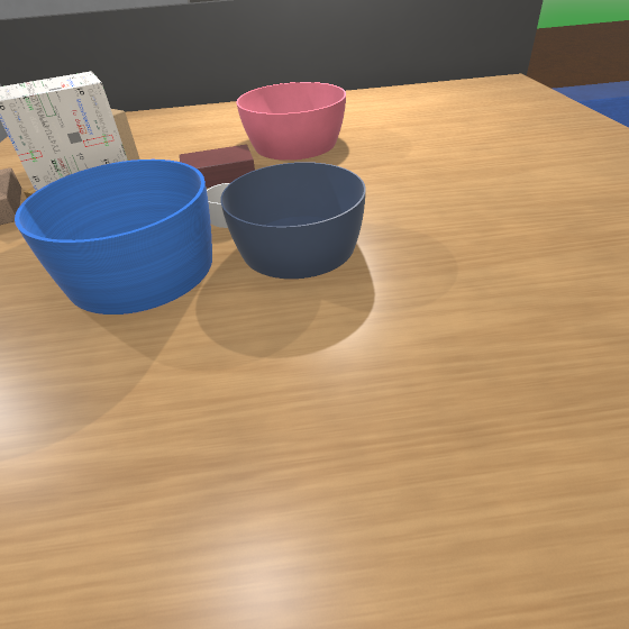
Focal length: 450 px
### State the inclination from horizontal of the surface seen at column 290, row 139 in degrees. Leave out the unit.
75

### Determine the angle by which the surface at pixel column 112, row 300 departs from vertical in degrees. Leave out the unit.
9

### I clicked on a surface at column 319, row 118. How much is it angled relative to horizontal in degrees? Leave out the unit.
84

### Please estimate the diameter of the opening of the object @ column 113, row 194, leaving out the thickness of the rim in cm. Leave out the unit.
15.3

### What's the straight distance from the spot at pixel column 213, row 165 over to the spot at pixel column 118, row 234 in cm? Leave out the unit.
15.5

